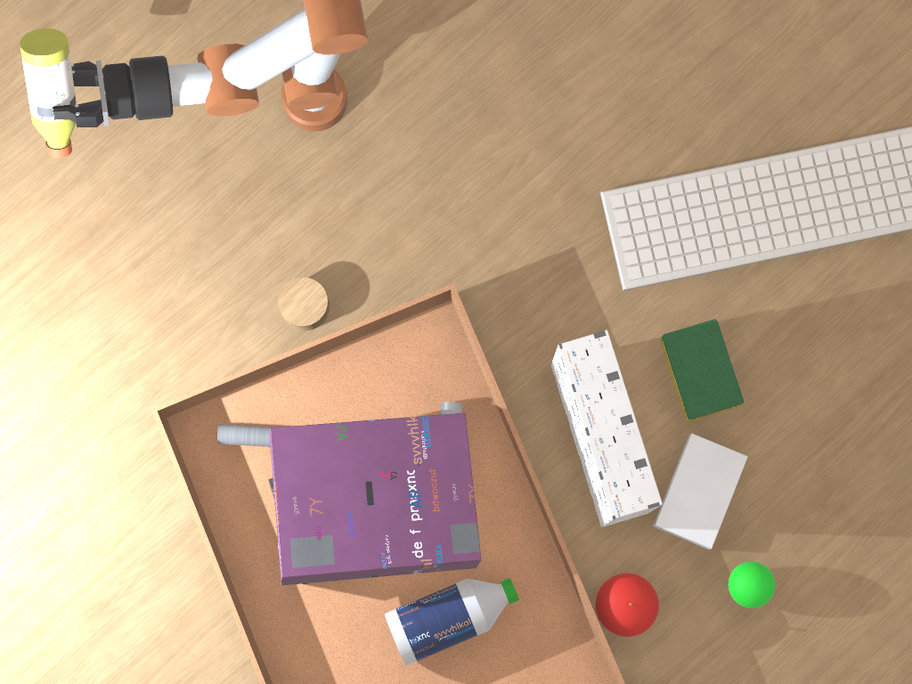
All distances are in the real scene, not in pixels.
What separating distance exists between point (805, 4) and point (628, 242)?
1.309ft

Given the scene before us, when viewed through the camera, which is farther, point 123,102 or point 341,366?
point 341,366

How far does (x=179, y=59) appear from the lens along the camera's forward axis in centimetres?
235.5

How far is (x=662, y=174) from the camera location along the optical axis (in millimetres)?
2330

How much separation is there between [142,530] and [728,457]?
735 millimetres

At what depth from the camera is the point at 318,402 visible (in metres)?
2.281

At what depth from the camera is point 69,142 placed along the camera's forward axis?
7.165 feet

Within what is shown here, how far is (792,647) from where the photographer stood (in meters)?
2.236

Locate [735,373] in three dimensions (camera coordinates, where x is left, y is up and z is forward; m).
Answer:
(-0.352, -0.040, 2.289)

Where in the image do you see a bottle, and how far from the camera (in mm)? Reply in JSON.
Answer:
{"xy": [448, 617], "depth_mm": 2172}

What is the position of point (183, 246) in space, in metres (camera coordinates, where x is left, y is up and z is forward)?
(0.349, 0.122, 2.316)

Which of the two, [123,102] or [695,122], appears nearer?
[123,102]

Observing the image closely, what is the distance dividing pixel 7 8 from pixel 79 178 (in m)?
0.249

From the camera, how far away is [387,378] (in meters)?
2.286

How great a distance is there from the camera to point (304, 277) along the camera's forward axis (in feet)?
7.455

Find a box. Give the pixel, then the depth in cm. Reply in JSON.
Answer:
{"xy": [374, 499], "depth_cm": 213.6}

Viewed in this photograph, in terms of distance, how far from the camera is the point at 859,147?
91.24 inches

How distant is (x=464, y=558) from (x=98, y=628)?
1.563ft

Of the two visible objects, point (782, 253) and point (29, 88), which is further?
point (782, 253)
